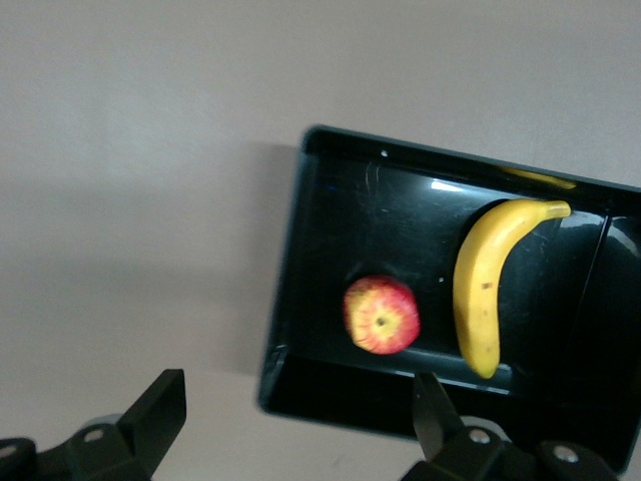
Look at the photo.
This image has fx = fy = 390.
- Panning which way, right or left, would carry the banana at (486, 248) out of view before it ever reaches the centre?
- left
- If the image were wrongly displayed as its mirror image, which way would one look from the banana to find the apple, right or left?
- right
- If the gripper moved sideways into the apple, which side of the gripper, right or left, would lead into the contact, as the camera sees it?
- right
